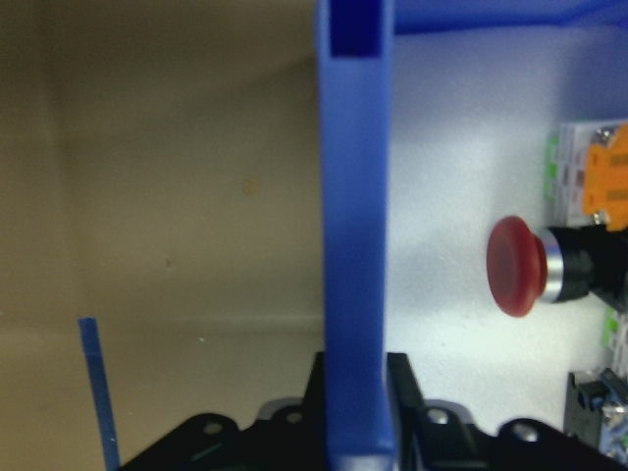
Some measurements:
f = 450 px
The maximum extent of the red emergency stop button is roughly 3.6 centimetres.
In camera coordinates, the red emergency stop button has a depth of 16.1 centimetres.
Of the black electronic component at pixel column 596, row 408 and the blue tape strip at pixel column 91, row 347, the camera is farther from the blue tape strip.
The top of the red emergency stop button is 6.4 centimetres above the table.
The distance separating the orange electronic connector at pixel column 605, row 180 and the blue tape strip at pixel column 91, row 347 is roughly 25.2 centimetres.
